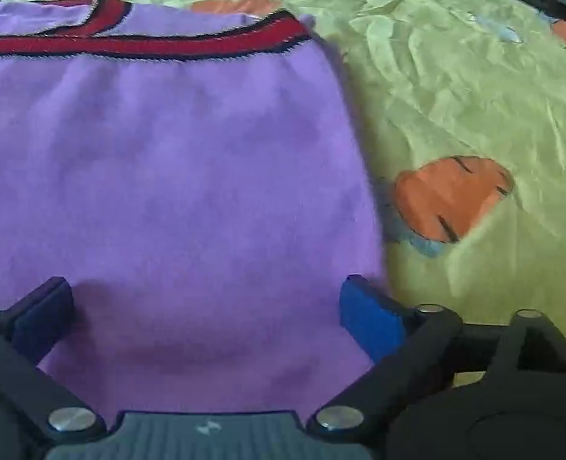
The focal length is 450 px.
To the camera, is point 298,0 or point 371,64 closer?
point 371,64

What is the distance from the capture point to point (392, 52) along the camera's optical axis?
0.308 meters

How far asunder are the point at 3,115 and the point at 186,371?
0.169m

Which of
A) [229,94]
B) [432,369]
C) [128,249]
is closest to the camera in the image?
[432,369]

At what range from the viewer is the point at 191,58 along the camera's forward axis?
0.819 feet

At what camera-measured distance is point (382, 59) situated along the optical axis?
0.302m

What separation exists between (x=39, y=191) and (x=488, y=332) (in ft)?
0.560

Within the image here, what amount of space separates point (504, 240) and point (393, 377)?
14.9 centimetres

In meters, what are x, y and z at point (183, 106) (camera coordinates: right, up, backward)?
(-0.050, 0.063, -0.224)

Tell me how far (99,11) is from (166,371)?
286mm

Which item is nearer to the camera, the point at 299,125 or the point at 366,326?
the point at 366,326

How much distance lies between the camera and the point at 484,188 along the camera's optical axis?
218 millimetres

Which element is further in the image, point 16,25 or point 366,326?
point 16,25

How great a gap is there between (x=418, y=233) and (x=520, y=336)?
11.0 cm

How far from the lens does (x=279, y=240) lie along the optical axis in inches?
6.79

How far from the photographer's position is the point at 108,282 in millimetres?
149

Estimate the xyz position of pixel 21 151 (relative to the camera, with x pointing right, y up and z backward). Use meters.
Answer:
(-0.121, 0.035, -0.185)

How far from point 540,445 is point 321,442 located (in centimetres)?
3.2

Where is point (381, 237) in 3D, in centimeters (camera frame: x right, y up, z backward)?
(3.8, -0.4, -17.7)

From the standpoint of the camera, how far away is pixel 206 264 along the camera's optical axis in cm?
16.1

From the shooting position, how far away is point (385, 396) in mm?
68

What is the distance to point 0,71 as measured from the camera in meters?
0.224

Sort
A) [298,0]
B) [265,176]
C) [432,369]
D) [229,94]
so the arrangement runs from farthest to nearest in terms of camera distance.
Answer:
[298,0], [229,94], [265,176], [432,369]
